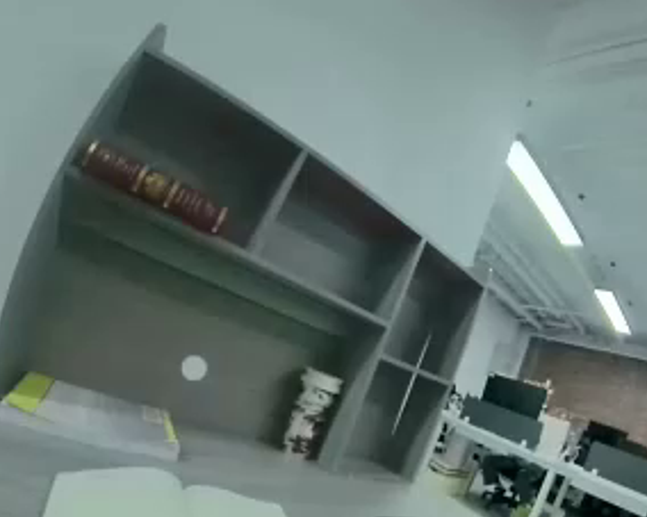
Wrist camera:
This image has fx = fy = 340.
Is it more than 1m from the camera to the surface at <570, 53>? Yep.
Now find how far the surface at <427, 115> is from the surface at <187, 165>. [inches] They're about 25in apart.
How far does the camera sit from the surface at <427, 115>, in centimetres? The surface at <427, 115> sits about 93cm away.
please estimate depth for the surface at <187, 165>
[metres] Maybe 0.64m.
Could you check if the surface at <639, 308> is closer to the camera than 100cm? Nope.
